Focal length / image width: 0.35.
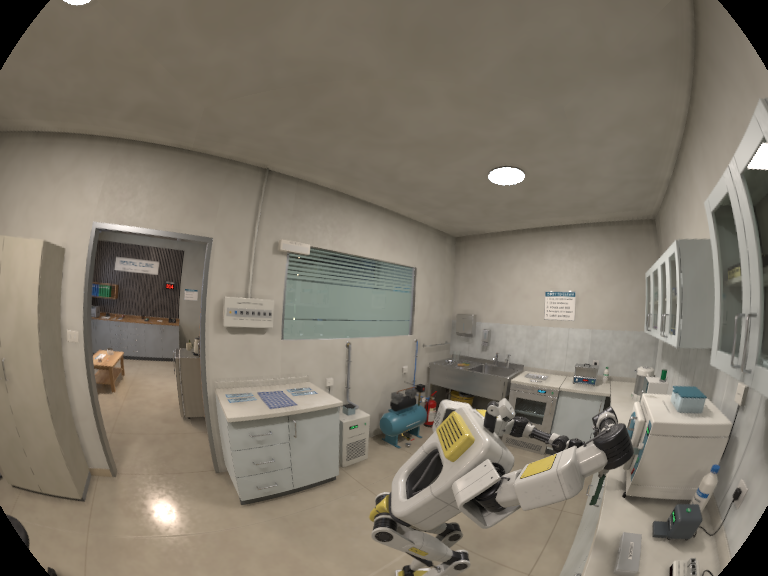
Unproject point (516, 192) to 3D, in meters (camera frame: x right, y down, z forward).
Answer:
(1.304, -0.940, 2.280)

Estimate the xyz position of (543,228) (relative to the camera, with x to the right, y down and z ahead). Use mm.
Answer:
(2179, -813, 3123)

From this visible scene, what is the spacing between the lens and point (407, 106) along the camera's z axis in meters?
1.311

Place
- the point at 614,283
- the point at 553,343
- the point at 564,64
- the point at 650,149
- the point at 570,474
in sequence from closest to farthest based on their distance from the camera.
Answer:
1. the point at 570,474
2. the point at 564,64
3. the point at 650,149
4. the point at 614,283
5. the point at 553,343

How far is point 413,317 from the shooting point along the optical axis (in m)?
3.499

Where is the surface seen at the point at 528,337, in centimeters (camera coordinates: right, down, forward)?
(194.6, 66.7, 318.0)

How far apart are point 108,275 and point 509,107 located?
298.15 inches

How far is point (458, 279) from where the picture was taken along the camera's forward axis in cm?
411.3

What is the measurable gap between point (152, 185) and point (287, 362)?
77.57 inches

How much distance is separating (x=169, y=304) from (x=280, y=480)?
5550mm

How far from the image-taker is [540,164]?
66.76 inches

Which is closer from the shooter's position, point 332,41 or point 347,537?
point 332,41

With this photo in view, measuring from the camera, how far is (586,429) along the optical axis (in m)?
1.993

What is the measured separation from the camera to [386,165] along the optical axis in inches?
81.86

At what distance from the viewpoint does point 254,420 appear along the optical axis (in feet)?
5.014

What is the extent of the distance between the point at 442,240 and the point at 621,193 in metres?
2.635

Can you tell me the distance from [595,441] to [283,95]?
204.0 centimetres

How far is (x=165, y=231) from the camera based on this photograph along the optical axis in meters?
1.540

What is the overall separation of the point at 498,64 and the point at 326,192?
2.052 meters

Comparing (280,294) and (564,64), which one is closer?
(564,64)

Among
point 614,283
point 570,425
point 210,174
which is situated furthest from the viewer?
point 614,283

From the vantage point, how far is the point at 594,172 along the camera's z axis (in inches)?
61.62

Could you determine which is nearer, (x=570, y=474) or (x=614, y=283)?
(x=570, y=474)
